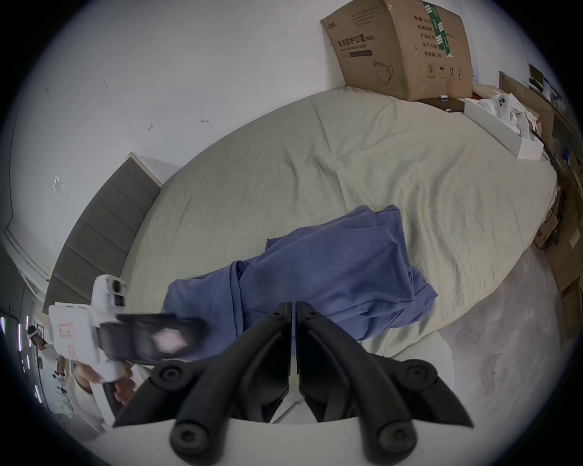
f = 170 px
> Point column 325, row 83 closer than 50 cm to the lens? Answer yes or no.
no
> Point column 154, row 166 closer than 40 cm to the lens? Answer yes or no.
no
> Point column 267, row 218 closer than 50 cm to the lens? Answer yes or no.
yes
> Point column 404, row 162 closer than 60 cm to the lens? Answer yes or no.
yes
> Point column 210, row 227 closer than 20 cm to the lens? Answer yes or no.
no
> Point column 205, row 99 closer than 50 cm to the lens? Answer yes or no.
no
